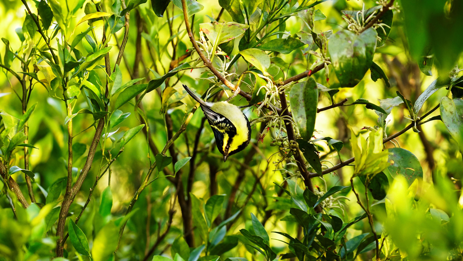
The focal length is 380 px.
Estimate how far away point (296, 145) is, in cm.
51.2
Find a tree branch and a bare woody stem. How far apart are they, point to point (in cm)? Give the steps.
Tree branch: pixel (384, 141), depth ≈ 51.8 cm
Bare woody stem: pixel (92, 190), depth ≈ 50.0 cm
Offset across the image ≈ 39.7 cm
Depth offset = 51.8 - 50.0 = 1.8 cm
Total distance = √(offset across the image² + depth offset²) = √(39.7² + 1.8²) = 39.7 cm
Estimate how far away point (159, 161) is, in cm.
54.3
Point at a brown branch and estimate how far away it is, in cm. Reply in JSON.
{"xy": [76, 187], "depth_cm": 50.4}
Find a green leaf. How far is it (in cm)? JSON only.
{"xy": [304, 106], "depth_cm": 43.2}
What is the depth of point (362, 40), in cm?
40.7
